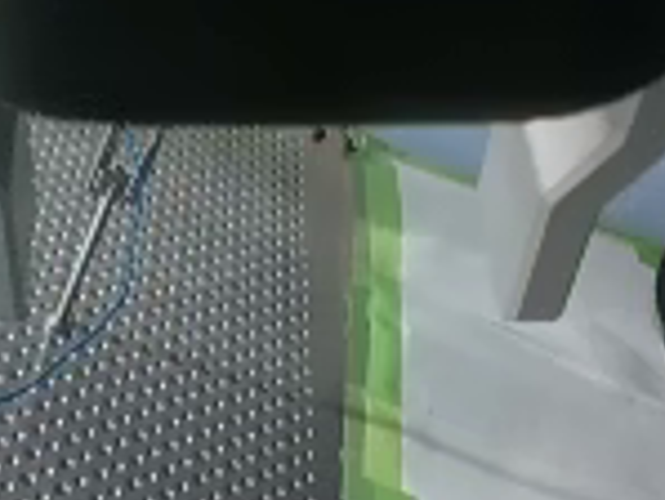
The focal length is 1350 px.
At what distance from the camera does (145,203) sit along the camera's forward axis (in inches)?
39.02

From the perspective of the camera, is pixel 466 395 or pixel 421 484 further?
pixel 466 395

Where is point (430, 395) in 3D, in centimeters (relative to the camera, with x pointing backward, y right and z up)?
(-96.3, 6.8, -10.1)

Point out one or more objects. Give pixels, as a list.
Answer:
- slim clipped post [100,225]

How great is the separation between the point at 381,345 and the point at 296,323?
0.216 ft

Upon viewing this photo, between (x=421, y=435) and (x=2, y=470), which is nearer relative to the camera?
(x=2, y=470)

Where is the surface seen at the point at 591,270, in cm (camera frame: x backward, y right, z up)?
(-122.4, 22.3, -1.7)

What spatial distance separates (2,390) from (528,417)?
0.402 meters

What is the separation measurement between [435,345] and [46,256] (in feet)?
0.977

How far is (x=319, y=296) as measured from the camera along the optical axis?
3.261 feet

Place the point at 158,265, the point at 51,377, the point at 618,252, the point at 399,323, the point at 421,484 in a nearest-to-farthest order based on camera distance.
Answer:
the point at 51,377
the point at 421,484
the point at 158,265
the point at 399,323
the point at 618,252

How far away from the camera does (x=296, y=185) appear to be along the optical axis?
1101 millimetres

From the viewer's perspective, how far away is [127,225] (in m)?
0.961

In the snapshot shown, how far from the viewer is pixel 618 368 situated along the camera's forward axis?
1.111m

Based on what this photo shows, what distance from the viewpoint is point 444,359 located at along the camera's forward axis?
3.307 ft

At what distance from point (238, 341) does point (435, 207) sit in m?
0.320

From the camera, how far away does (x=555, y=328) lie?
3.661 feet

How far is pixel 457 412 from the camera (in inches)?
37.95
